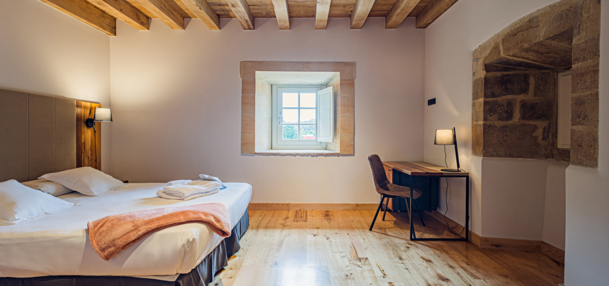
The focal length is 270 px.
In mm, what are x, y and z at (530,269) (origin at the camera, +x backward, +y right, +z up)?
(-2236, 1855, -1036)

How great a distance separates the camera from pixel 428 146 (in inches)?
153

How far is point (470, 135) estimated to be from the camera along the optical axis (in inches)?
114

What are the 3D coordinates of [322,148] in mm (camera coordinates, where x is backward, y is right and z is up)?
(-4805, 310, -90)

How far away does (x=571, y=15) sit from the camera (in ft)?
5.93

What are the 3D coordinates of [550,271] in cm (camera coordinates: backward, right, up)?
(-221, 199, -104)

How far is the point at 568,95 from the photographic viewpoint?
2490mm

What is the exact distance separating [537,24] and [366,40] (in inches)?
86.7

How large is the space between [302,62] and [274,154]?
4.57 feet

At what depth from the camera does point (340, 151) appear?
158 inches

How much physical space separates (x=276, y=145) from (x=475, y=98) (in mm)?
3068

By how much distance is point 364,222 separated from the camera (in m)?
3.47

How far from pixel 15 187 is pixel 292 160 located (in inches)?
112

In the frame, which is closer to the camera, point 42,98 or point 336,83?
point 42,98

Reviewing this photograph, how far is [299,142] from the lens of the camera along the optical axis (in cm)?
481

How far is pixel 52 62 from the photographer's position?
308 cm

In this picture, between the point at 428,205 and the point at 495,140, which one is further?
the point at 428,205

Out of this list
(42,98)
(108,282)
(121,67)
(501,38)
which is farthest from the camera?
(121,67)

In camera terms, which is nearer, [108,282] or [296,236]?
[108,282]

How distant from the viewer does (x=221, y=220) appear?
1958mm

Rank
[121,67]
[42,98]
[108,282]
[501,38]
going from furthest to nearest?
1. [121,67]
2. [42,98]
3. [501,38]
4. [108,282]

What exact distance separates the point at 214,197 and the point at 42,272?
3.93ft

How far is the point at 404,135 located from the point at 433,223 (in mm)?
1282
